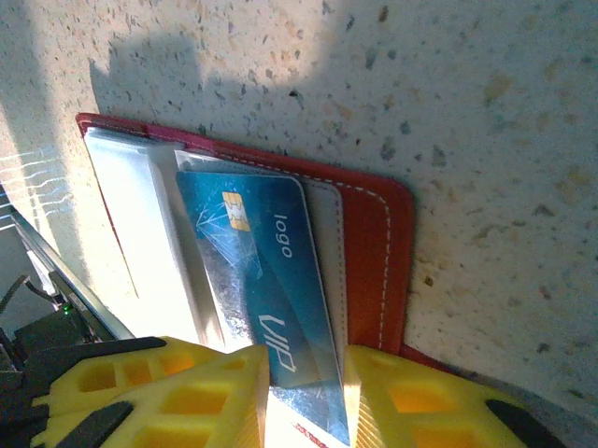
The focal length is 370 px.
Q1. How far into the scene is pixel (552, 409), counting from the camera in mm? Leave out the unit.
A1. 66

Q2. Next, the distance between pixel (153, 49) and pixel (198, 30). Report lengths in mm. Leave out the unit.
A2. 26

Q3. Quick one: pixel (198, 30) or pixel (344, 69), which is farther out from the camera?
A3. pixel (198, 30)

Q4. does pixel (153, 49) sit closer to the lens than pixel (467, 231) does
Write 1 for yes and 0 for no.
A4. 0

